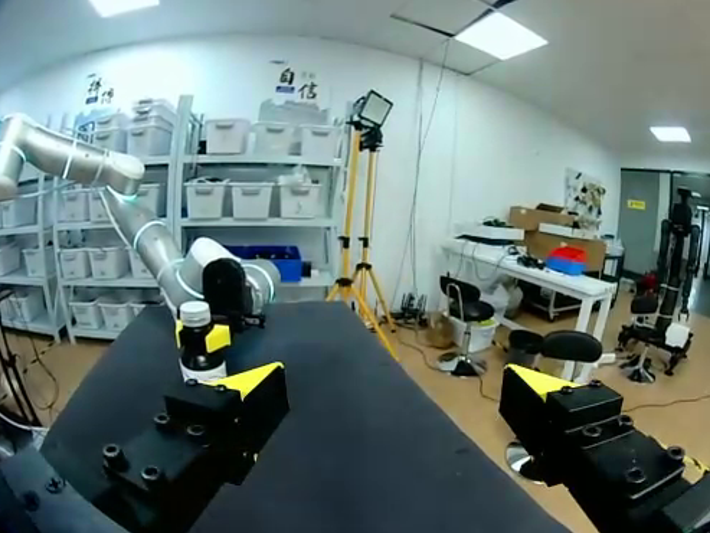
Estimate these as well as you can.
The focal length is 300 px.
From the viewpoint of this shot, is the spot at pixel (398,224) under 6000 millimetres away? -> Yes.
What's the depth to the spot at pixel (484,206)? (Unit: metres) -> 2.960
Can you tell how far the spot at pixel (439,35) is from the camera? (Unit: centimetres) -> 190.6
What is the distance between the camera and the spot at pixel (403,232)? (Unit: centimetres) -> 275.4
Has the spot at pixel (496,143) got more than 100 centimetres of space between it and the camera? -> Yes.
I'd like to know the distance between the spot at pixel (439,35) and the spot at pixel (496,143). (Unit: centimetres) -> 140.0
